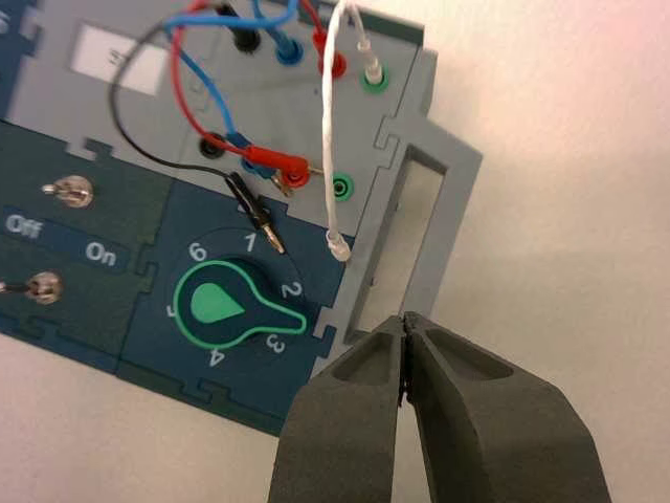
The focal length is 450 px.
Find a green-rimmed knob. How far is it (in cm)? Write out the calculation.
Location: (227, 308)
Opposite edges: (229, 260), (244, 339)
Size in the image = √((244 − 229)² + (339 − 260)²) = 80 px
Physical size ≈ 3.7 cm
Distance from the camera = focal length × physical size / size in the image = 450 × 3.7 / 80 = 20.8 cm
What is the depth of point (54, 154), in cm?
23.5
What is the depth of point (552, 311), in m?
0.300
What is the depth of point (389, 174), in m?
0.222
